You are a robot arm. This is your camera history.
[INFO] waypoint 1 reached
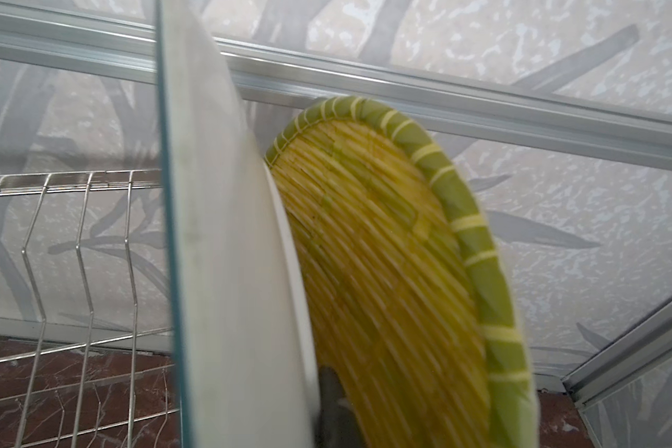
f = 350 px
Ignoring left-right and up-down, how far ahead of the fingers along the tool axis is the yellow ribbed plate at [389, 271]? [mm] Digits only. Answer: 25
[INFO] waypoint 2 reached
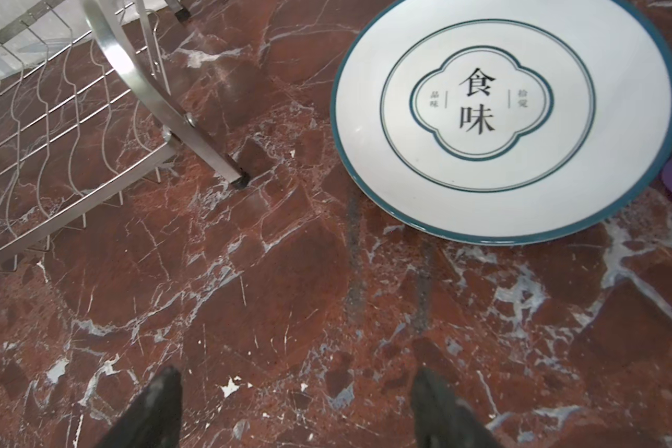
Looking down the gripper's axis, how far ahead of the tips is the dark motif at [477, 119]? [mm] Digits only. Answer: 175
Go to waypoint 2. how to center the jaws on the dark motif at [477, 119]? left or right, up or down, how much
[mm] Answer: 132 to the right / 13 up
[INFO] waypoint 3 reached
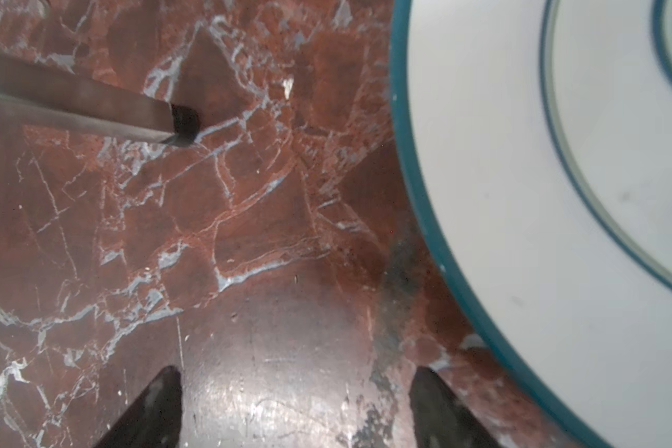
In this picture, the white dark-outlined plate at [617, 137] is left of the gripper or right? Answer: right
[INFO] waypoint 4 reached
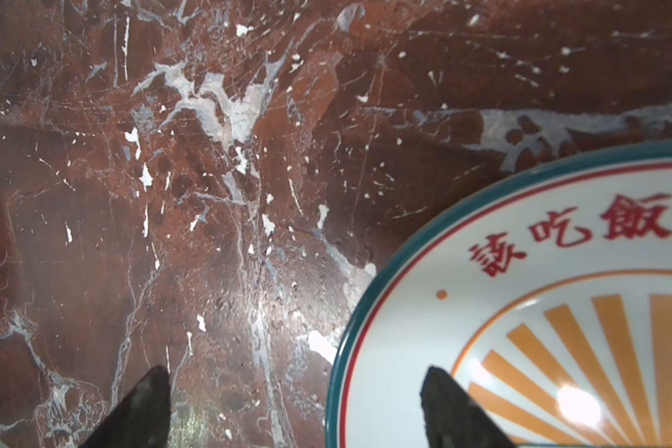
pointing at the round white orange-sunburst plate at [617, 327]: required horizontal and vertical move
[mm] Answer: 101 to the right / 2 up
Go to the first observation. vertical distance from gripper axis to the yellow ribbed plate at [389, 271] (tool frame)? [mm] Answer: 15 up
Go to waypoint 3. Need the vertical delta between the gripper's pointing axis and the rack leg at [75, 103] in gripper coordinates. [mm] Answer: 61 up
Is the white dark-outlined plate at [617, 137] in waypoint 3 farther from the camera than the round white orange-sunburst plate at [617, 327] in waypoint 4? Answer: Nope
